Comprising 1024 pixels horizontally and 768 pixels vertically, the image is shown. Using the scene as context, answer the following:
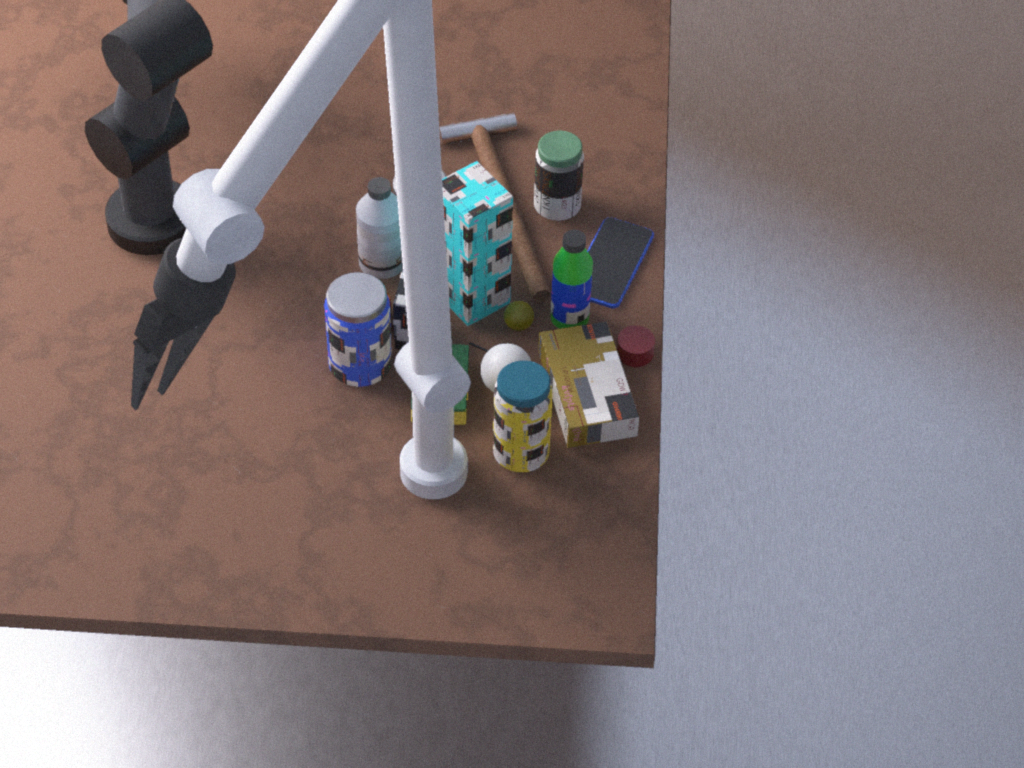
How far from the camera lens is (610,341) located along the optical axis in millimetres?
2846

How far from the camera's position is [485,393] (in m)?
2.840

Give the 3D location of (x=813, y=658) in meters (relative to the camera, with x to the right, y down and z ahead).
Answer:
(0.498, 0.453, 3.631)

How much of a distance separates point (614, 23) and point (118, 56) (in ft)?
2.933

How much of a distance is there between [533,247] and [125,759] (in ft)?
3.684

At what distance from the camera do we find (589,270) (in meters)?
2.833

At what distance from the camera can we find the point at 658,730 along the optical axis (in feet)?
11.614

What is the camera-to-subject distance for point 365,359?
2.796m

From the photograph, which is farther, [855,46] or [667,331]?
[855,46]

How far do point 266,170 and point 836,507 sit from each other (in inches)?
76.42

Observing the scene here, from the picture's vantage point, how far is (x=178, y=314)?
2.191 meters

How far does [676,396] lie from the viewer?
3976 mm

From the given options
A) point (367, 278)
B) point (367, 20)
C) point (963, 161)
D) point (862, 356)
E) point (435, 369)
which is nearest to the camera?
point (367, 20)

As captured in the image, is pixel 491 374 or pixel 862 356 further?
pixel 862 356

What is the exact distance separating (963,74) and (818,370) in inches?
34.49

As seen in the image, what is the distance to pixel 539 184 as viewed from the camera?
9.818ft

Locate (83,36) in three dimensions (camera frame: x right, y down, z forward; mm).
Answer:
(-634, -514, 3252)

